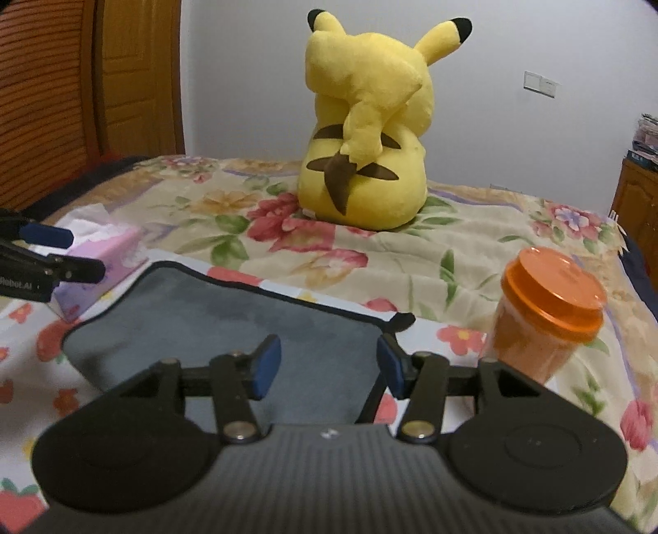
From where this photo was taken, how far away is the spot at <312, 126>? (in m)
1.435

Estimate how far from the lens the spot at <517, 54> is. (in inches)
36.4

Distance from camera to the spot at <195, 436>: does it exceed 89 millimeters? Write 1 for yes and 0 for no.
0

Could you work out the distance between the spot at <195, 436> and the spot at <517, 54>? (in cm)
160.2

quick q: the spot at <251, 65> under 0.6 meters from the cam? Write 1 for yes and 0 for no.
0

